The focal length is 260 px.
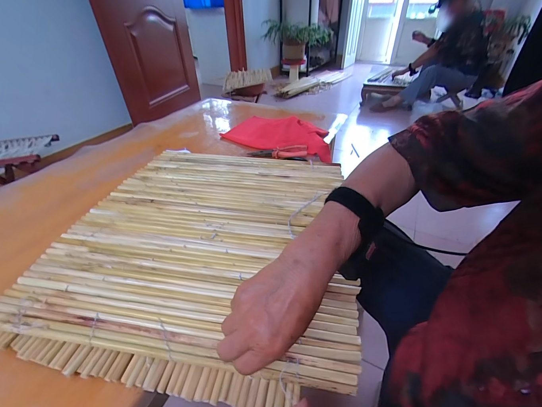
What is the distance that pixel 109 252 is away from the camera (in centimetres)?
38.7

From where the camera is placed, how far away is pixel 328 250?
0.845 feet

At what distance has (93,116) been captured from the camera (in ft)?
4.71

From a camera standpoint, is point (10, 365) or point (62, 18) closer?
point (10, 365)

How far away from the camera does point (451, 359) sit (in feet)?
0.81

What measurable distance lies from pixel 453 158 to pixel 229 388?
32.2 centimetres

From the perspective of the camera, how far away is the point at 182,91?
66.84 inches

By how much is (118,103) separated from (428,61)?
6.214 ft

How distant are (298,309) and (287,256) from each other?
5.0 centimetres

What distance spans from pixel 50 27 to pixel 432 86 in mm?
2081

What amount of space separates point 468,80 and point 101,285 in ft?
7.28

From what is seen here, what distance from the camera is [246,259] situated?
0.38 m

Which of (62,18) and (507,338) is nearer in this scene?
(507,338)

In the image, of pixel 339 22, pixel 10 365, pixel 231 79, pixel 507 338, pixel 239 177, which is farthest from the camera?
pixel 339 22

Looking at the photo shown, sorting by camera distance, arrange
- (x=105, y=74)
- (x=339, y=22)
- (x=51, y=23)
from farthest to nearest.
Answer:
(x=339, y=22), (x=105, y=74), (x=51, y=23)

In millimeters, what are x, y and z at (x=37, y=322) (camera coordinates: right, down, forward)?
(-274, 140, 304)

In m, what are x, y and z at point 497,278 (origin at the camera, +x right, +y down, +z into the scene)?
(0.193, 0.064, 0.220)

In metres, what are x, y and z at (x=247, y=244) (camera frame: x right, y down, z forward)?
(-0.036, 0.064, 0.406)

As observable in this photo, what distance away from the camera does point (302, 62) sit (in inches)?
91.68

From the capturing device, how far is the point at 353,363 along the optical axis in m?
0.28

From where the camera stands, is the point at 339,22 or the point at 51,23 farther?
the point at 339,22

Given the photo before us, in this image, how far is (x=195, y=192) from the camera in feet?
1.67

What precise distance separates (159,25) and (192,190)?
147.3cm
